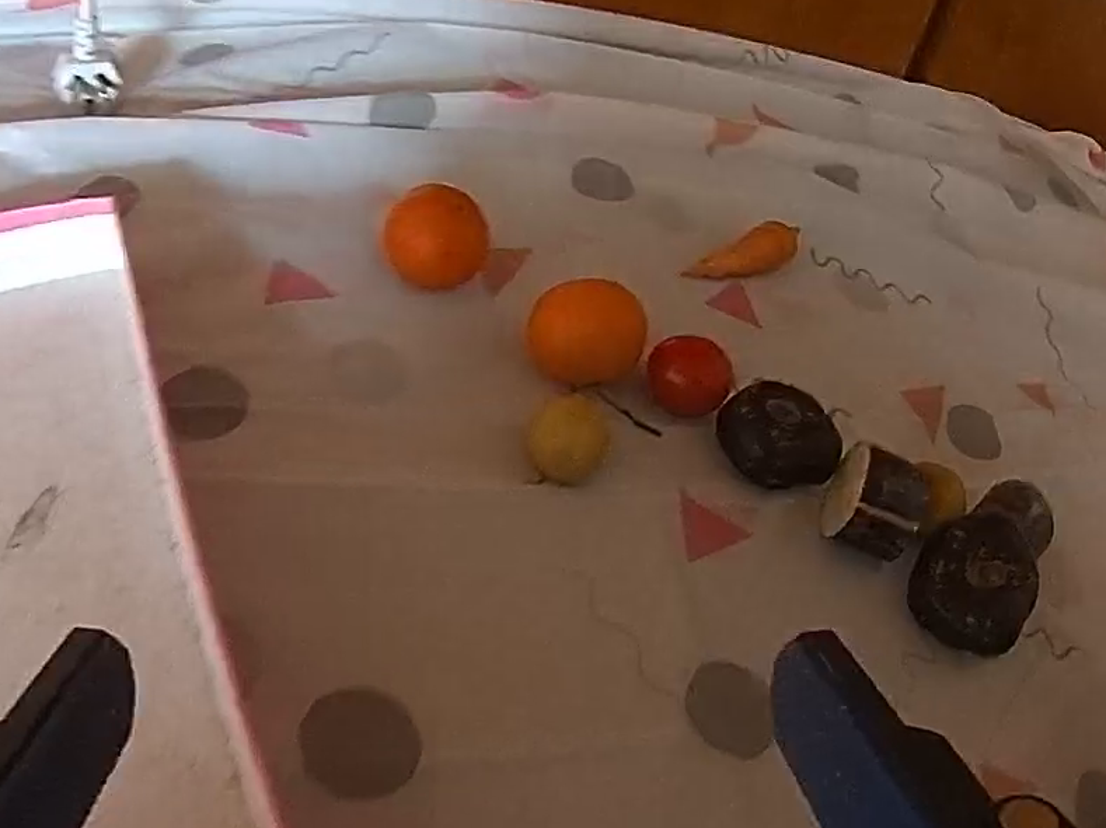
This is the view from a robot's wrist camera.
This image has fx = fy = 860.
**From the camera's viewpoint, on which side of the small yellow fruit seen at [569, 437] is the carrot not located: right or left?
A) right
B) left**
B) left

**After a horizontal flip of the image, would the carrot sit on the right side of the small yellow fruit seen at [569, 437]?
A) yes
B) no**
B) no

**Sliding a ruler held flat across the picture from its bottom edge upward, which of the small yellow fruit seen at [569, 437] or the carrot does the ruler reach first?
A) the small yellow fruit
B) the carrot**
A) the small yellow fruit

